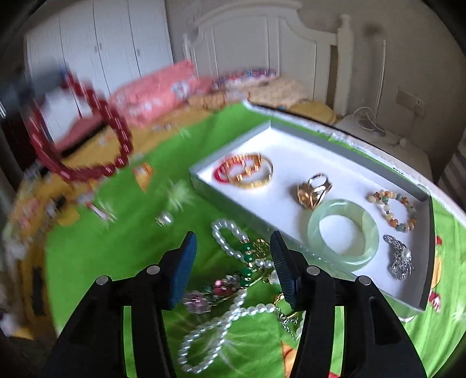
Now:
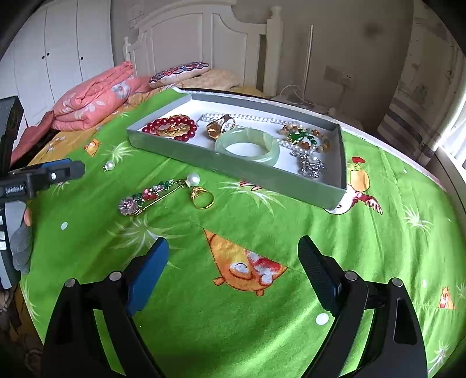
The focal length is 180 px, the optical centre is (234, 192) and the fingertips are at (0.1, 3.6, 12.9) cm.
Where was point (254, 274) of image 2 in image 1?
out of view
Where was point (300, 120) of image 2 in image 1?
[391, 181]
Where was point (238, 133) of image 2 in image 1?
[336, 206]
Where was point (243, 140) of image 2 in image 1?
[336, 213]
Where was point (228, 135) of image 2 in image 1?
[325, 209]
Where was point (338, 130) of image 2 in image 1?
[430, 206]
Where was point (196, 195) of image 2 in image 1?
[279, 300]
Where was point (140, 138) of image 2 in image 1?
[207, 190]
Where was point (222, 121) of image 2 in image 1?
[319, 186]
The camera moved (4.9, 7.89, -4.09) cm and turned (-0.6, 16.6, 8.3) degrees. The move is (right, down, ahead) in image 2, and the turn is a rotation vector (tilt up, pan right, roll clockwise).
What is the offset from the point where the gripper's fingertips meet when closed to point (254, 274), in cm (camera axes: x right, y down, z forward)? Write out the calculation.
Match in image 1: out of view, so can't triangulate
Estimated depth ≈ 12.4 cm
Right of the camera ≈ 1.4 cm
Down from the camera ≈ 6.1 cm
From the fingertips = (right, down, depth) − fingertips = (1.4, 6.1, 12.4) − (0.1, 3.6, 12.9) = (1.3, 2.5, -0.5) cm
If I closed now, would that point be between the fingertips? no
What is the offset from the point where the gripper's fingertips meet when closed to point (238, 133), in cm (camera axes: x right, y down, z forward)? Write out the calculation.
Match in image 1: (336, 206)
Lens distortion: large, but it mostly cancels out here
Corrected for the turn = (336, 206) rotated by (0.6, -16.6, -8.3) degrees = (276, 193)
Disparity in y = 193 − 133 = 60 px
Pixels from centre = 193 − 192 = 1 px
Depth = (focal length × move down − pixels from centre × move ahead) / disparity = (180 × 7.89 − 1 × (-4.09)) / 60 = (1420.2 − (-4.09)) / 60 = 1424.29 / 60 = 23.7 cm
Right of the camera ≈ 0.5 cm
Down from the camera ≈ -8.0 cm
From the fingertips = (right, down, depth) − fingertips = (0.5, -8.0, 23.7) − (0.1, 3.6, 12.9) = (0.4, -11.6, 10.8) cm
If I closed now, would that point be between the fingertips? no
